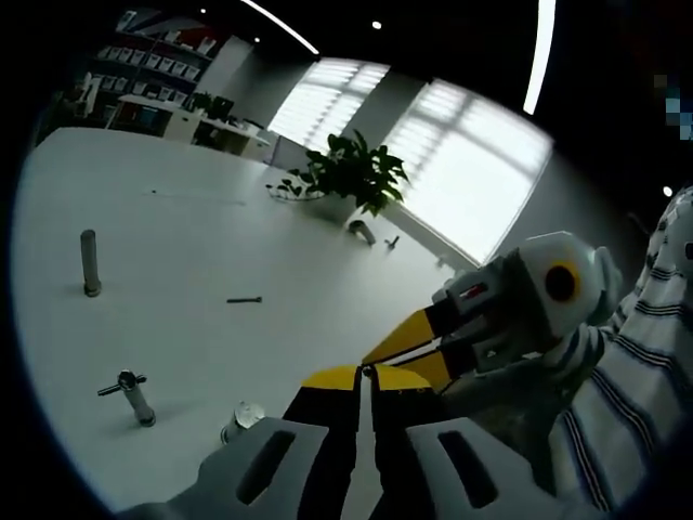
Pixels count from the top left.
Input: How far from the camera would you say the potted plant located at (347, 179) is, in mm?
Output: I'd say 807 mm.
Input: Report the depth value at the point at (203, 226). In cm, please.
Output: Its depth is about 32.9 cm.
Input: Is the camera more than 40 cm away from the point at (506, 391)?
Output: No
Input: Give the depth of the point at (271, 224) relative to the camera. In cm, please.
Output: It's roughly 51.3 cm from the lens.
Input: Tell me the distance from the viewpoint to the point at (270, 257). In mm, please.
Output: About 390 mm from the camera.
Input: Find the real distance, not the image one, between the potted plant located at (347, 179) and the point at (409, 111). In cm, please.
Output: Somewhere around 234.1 cm.
